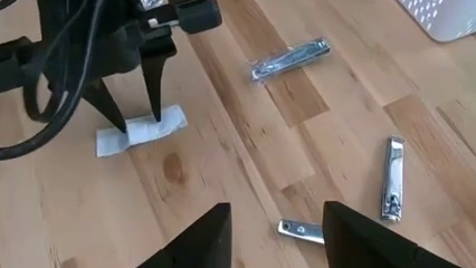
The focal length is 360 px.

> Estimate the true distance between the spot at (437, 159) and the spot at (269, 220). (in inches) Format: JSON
{"value_in": 6.2}
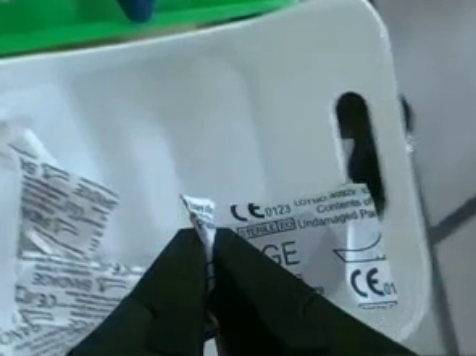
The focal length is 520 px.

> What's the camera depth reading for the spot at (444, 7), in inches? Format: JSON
{"value_in": 81.2}
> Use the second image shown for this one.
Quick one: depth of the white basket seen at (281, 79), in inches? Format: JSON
{"value_in": 9.8}
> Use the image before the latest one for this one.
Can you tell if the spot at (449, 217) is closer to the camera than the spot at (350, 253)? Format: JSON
{"value": false}
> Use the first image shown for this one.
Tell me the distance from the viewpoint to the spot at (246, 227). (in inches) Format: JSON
{"value_in": 11.4}
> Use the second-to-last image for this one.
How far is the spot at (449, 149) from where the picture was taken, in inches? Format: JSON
{"value_in": 12.3}
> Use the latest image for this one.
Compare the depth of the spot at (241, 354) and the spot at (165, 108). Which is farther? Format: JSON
{"value": "spot at (165, 108)"}
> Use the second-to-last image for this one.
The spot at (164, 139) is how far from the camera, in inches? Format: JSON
{"value_in": 13.1}
